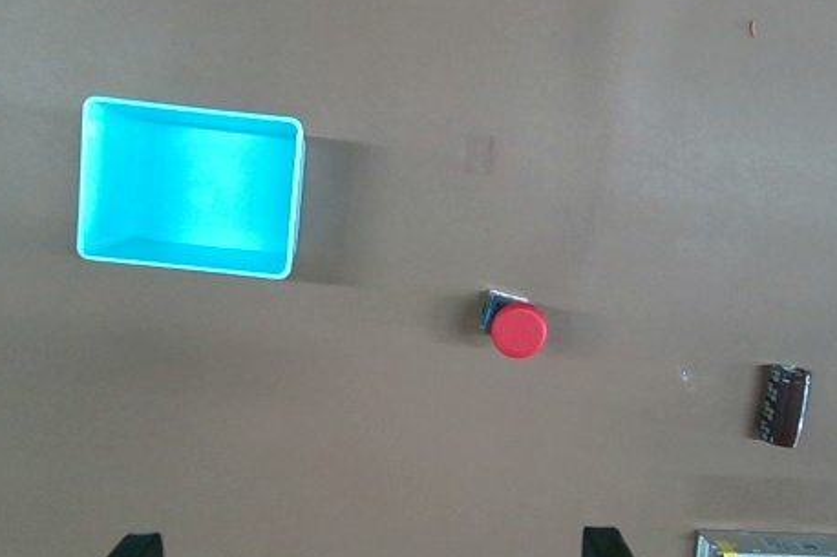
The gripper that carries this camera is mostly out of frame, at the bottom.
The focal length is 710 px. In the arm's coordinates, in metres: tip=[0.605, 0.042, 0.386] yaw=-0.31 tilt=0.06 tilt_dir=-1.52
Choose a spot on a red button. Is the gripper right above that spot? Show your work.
Red button: pixel (519, 325)
Where the gripper would land: (398, 287)
Error right in the picture: about 0.084 m
Error up in the picture: about -0.018 m
Picture right, in the arm's axes = (cos(yaw), sin(yaw)) = (cos(-0.31), sin(-0.31)) = (0.952, -0.305)
Picture up, in the arm's axes = (-sin(yaw), cos(yaw)) = (0.305, 0.952)
Move = error right * picture right + error up * picture up = 0.084 * (0.952, -0.305) + (-0.018) * (0.305, 0.952) = (0.074, -0.043) m
Target = tip + move = (0.605, 0.042) + (0.074, -0.043) = (0.679, -0.001) m
Length of the move = sqrt(0.074^2 + (-0.043)^2) = 0.086 m
Lined up (within 0.02 m)? 0.086 >= 0.02, so no
